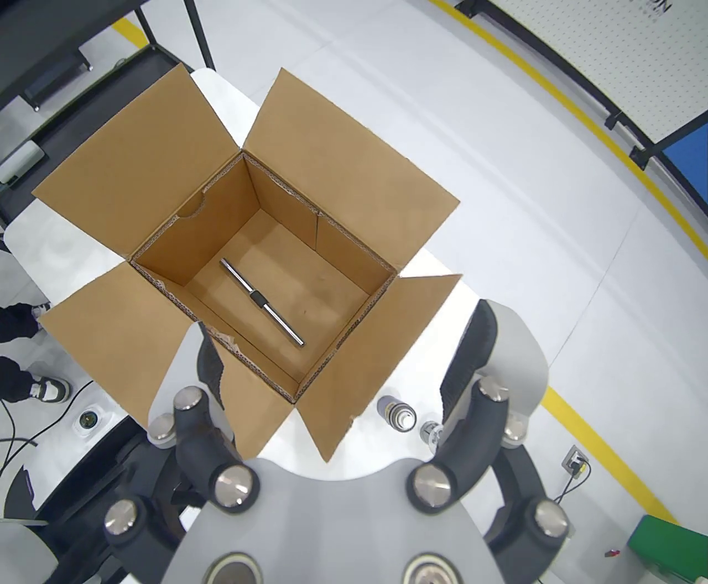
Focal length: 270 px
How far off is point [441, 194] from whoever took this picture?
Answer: ~0.350 metres.
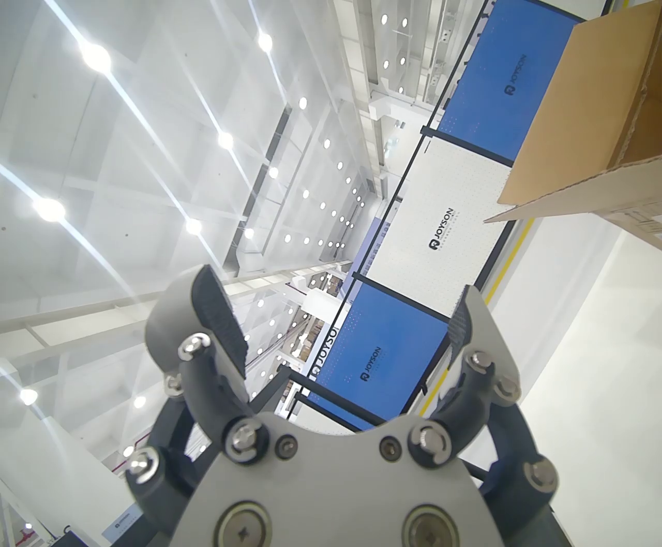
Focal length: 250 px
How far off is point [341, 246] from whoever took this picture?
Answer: ~14.164 metres.
